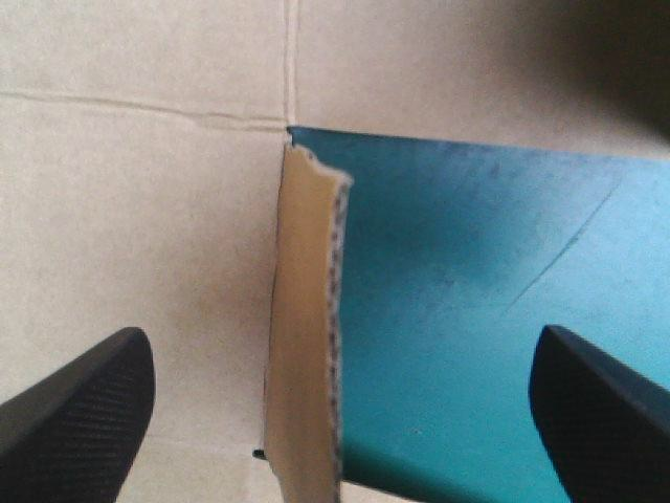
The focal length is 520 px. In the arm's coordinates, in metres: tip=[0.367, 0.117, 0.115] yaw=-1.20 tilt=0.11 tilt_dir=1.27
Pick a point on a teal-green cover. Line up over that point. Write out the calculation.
Teal-green cover: at (477, 245)
Where the gripper would land: (348, 297)
Error right in the picture ~ 0.037 m
Error up in the picture ~ 0.019 m
Picture right, in the arm's axes = (cos(yaw), sin(yaw)) = (cos(-1.20), sin(-1.20)) = (0.362, -0.932)
Picture up, in the arm's axes = (-sin(yaw), cos(yaw)) = (0.932, 0.362)
Move = error right * picture right + error up * picture up = 0.037 * (0.362, -0.932) + 0.019 * (0.932, 0.362) = (0.031, -0.028) m
Goal = tip + move = (0.367, 0.117) + (0.031, -0.028) = (0.398, 0.089) m
Length of the move = sqrt(0.031**2 + (-0.028)**2) = 0.042 m
Lined up to begin with (within 0.02 m)? 0.042 >= 0.02, so no
